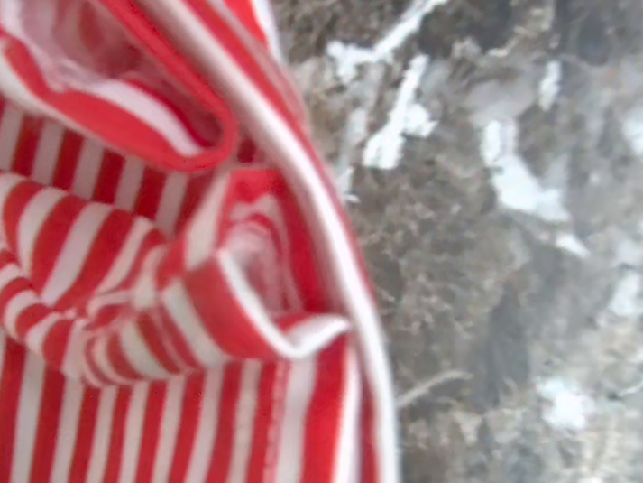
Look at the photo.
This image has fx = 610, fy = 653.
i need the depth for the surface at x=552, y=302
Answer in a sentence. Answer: Looking through the camera, the surface at x=552, y=302 is about 11.3 cm away.
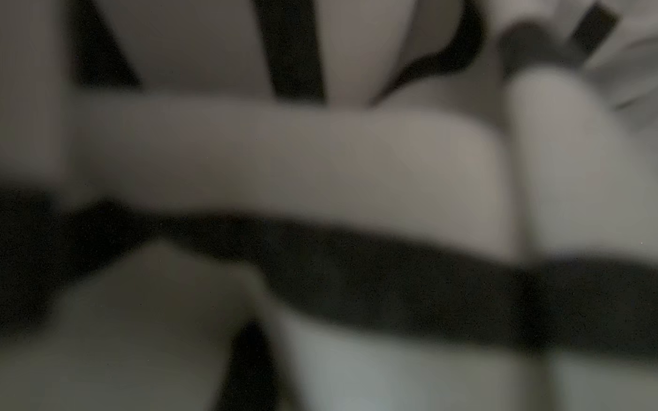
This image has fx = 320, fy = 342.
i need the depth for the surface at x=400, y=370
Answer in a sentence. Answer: Looking through the camera, the surface at x=400, y=370 is about 5.4 cm away.
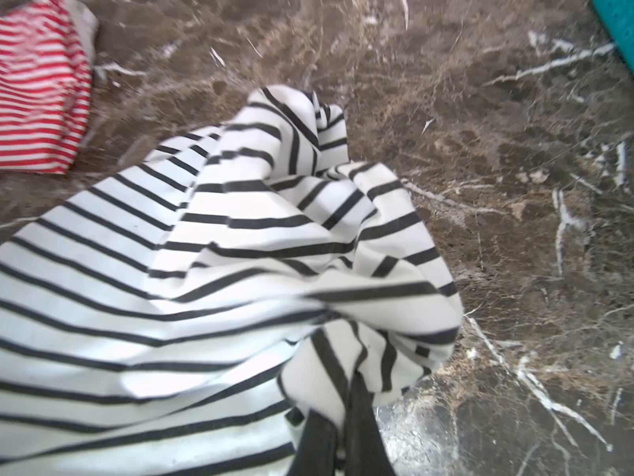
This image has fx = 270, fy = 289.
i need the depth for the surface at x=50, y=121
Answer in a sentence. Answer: Looking through the camera, the surface at x=50, y=121 is about 29.3 cm away.
